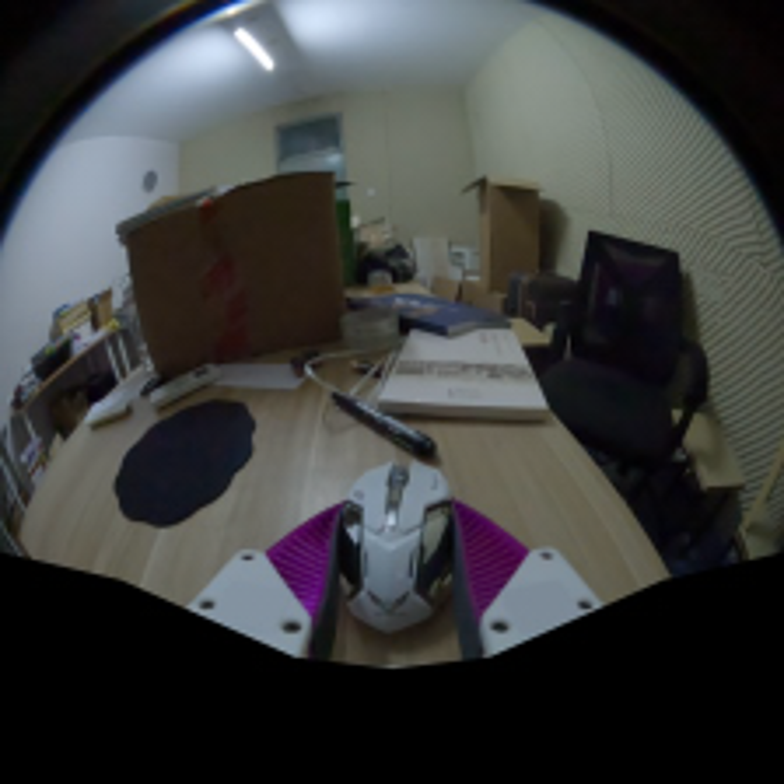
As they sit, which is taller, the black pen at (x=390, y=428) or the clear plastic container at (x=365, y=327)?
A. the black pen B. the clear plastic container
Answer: B. the clear plastic container
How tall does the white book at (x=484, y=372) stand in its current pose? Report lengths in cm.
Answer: 1.7 cm
